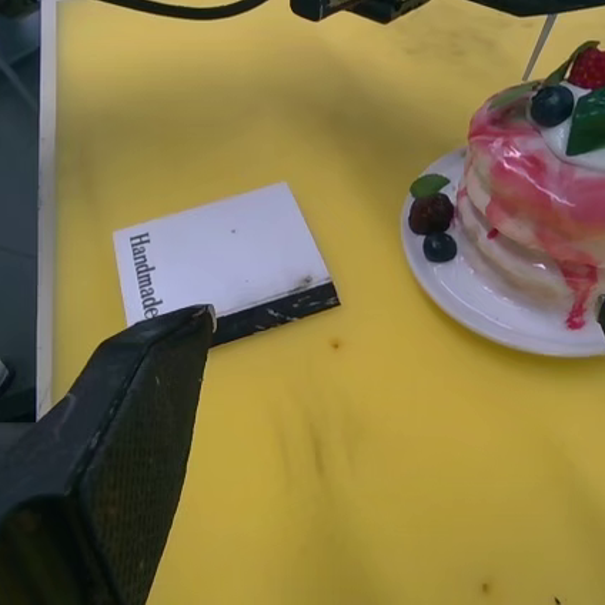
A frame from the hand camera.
object width the matchbox near (223,260) (cm): 8.5
the matchbox near (223,260) camera range (cm): 24.5
